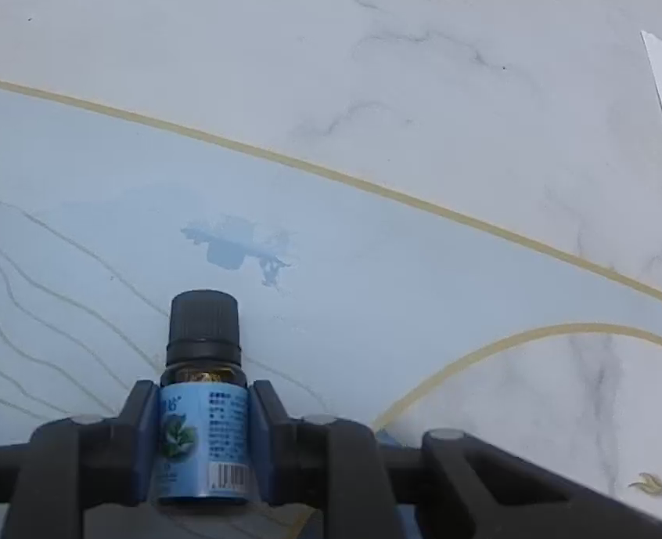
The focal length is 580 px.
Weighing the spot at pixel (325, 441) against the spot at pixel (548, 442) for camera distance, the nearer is the spot at pixel (325, 441).
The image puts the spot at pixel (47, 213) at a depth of 17 centimetres.
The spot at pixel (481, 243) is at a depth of 20 centimetres.
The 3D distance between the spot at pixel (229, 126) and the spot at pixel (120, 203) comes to 5 centimetres.
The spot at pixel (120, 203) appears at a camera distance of 18 centimetres.
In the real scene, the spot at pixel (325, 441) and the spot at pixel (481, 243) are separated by 12 centimetres, point to point.
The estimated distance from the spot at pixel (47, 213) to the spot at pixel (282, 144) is 8 centimetres.
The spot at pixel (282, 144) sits 20 centimetres from the camera.
